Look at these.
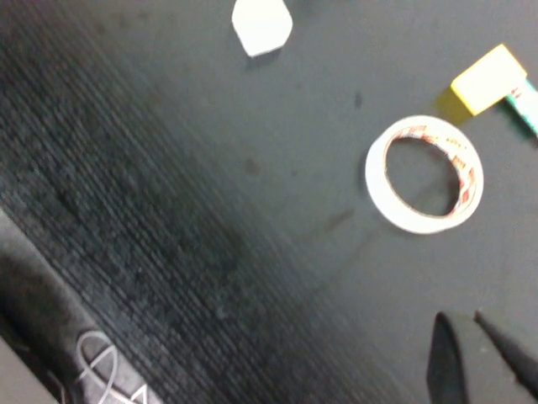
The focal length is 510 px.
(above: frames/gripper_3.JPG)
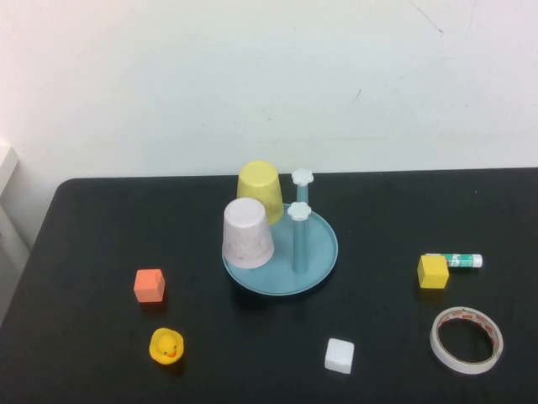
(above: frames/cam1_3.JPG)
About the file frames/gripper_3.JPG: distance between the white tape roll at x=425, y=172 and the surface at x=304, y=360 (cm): 18.6
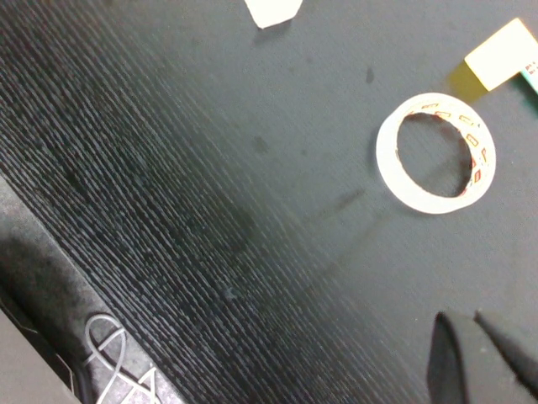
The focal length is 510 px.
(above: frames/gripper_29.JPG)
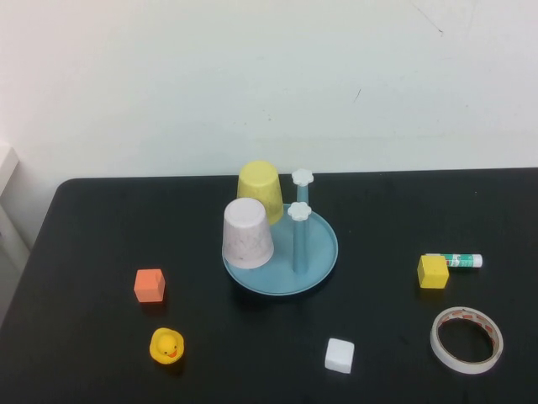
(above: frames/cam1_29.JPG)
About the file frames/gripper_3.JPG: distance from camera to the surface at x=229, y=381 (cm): 35.2
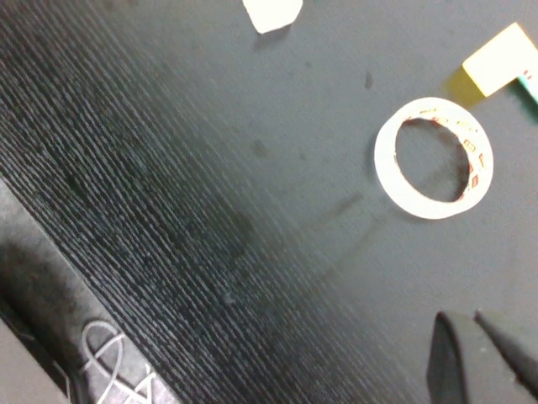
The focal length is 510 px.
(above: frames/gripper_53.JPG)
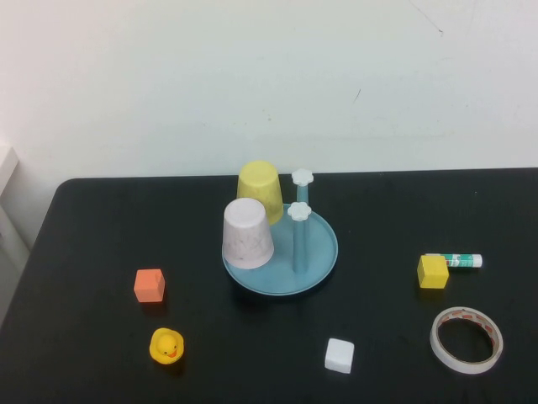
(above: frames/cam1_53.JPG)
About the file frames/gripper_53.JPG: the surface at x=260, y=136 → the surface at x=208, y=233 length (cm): 8.6
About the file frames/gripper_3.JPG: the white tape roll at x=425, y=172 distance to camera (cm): 42.8
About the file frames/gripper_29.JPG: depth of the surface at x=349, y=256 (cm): 38.7
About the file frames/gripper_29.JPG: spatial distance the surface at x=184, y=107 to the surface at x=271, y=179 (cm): 8.4
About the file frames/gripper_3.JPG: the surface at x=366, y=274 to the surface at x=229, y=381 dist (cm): 13.2
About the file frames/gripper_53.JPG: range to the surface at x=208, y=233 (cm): 36.8
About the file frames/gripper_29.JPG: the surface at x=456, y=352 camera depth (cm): 9.5
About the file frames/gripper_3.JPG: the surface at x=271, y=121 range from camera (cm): 40.6
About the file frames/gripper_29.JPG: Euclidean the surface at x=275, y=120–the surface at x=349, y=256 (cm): 11.9
